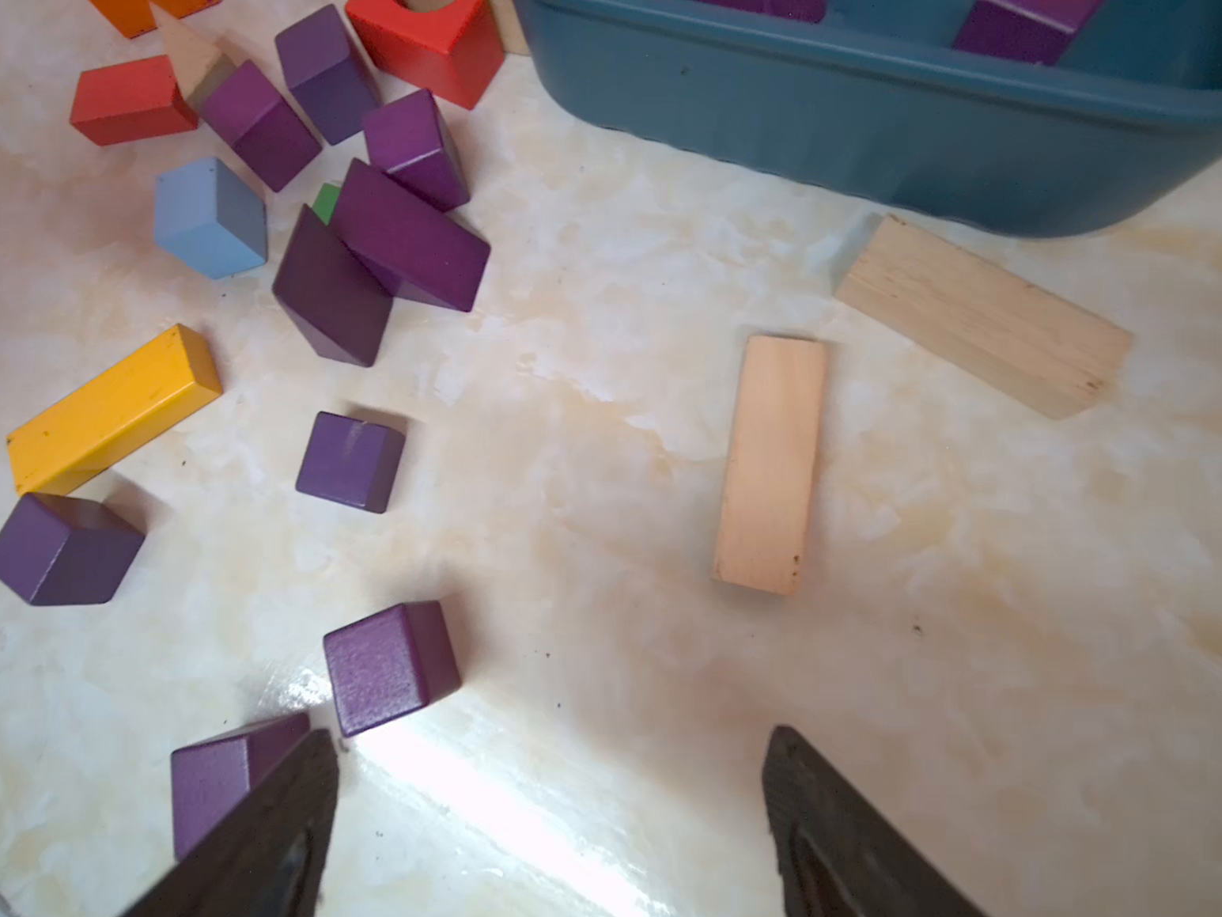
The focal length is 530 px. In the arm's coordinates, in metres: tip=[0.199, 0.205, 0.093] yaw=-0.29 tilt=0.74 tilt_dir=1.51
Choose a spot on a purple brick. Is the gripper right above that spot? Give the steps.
Purple brick: at (327, 77)
Going straight down, the gripper lands at: (597, 689)
Error right in the image ≈ -0.104 m
Error up in the image ≈ 0.219 m
Image right, in the arm's axes = (cos(yaw), sin(yaw)) = (cos(-0.29), sin(-0.29)) = (0.958, -0.286)
Image up, in the arm's axes = (-sin(yaw), cos(yaw)) = (0.286, 0.958)
Move = error right × image right + error up × image up = -0.104 × (0.958, -0.286) + 0.219 × (0.286, 0.958) = (-0.037, 0.240) m
New position = tip + move = (0.199, 0.205) + (-0.037, 0.240) = (0.162, 0.445) m
Distance to move = √((-0.037)² + 0.240²) = 0.243 m
Lined up (within 0.02 m)? 0.243 ≥ 0.02, so no
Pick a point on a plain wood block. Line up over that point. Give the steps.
Plain wood block: at (1039, 347)
Going straight down, the gripper lands at: (597, 689)
Error right in the image ≈ 0.135 m
Error up in the image ≈ 0.094 m
Image right, in the arm's axes = (cos(yaw), sin(yaw)) = (cos(-0.29), sin(-0.29)) = (0.958, -0.286)
Image up, in the arm's axes = (-sin(yaw), cos(yaw)) = (0.286, 0.958)
Move = error right × image right + error up × image up = 0.135 × (0.958, -0.286) + 0.094 × (0.286, 0.958) = (0.156, 0.051) m
New position = tip + move = (0.199, 0.205) + (0.156, 0.051) = (0.355, 0.256) m
Distance to move = √(0.156² + 0.051²) = 0.164 m
Lined up before moving (within 0.02 m)? 0.164 ≥ 0.02, so no
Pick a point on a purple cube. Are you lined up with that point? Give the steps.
Purple cube: at (63, 548)
Going straight down, the gripper lands at: (597, 689)
Error right in the image ≈ -0.191 m
Error up in the image ≈ 0.041 m
Image right, in the arm's axes = (cos(yaw), sin(yaw)) = (cos(-0.29), sin(-0.29)) = (0.958, -0.286)
Image up, in the arm's axes = (-sin(yaw), cos(yaw)) = (0.286, 0.958)
Move = error right × image right + error up × image up = -0.191 × (0.958, -0.286) + 0.041 × (0.286, 0.958) = (-0.171, 0.094) m
New position = tip + move = (0.199, 0.205) + (-0.171, 0.094) = (0.028, 0.299) m
Distance to move = √((-0.171)² + 0.094²) = 0.195 m
Lined up (within 0.02 m)? 0.195 ≥ 0.02, so no
